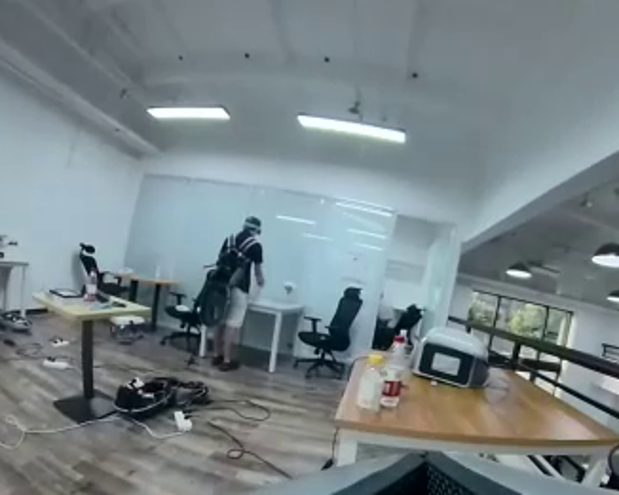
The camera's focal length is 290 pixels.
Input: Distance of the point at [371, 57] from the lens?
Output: 325.1 cm
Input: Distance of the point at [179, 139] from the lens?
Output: 531.0 cm
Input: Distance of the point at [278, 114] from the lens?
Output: 486.0 cm
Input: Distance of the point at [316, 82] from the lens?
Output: 374.5 cm
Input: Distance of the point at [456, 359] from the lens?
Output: 104.2 cm
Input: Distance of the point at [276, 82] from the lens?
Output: 385.8 cm
